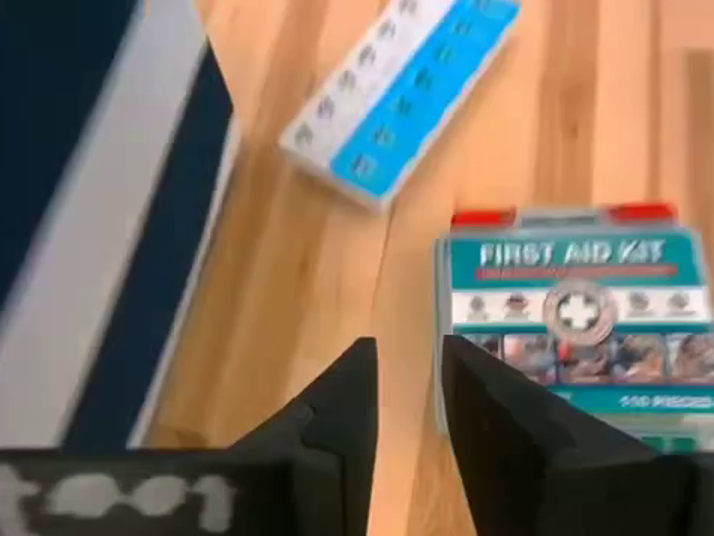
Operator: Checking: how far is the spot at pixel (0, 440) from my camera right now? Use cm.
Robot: 19.5 cm.
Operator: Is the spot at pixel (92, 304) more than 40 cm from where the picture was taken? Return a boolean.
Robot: False
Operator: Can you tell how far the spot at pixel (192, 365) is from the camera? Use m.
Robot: 0.326 m.
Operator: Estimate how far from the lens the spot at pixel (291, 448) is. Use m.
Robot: 0.060 m.
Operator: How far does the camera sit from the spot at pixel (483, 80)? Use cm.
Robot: 37.3 cm.
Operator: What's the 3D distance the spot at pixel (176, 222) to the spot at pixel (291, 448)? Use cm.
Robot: 26.5 cm.
